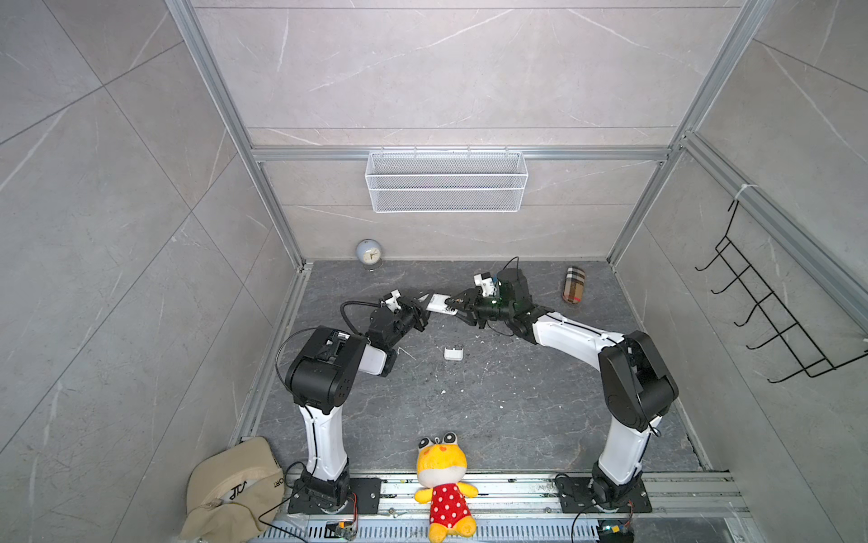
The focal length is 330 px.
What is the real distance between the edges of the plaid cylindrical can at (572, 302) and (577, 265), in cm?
15.3
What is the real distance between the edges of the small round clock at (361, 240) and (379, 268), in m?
0.120
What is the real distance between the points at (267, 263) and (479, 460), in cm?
86.2
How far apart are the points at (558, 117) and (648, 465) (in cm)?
90.5
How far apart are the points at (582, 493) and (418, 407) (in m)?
0.431
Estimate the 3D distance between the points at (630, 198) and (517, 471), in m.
0.895
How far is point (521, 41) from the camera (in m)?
0.741
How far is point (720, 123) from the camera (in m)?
0.807
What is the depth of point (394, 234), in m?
1.180
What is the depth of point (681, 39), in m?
0.748
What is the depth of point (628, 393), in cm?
48.9
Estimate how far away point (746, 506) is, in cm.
74.5
